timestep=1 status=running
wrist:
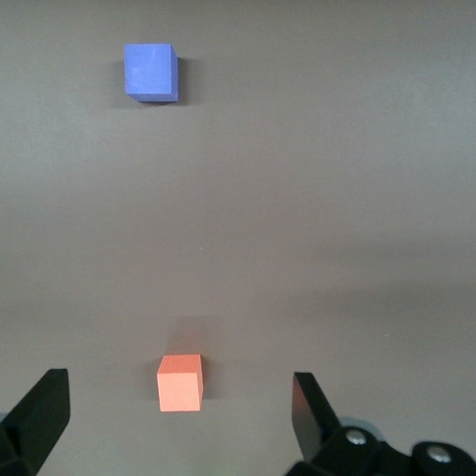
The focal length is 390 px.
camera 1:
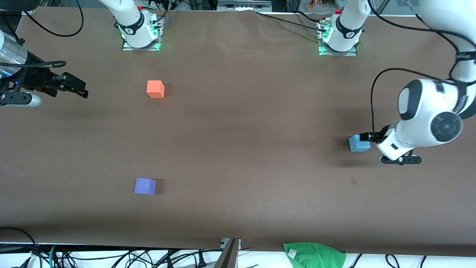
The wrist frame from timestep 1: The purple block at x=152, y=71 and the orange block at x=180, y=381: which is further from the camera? the orange block
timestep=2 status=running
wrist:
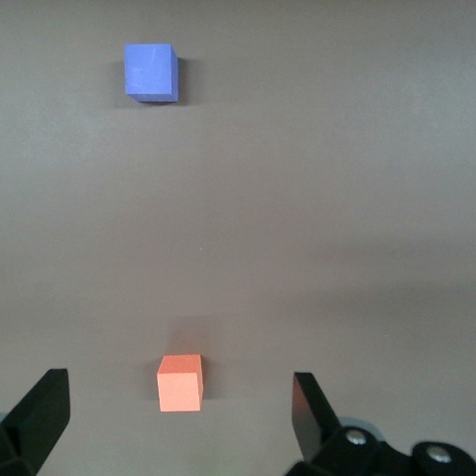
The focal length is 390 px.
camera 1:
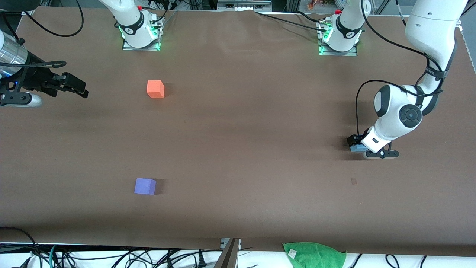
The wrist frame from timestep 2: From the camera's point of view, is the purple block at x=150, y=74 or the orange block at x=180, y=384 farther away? the orange block
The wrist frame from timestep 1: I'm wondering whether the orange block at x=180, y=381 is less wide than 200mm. yep
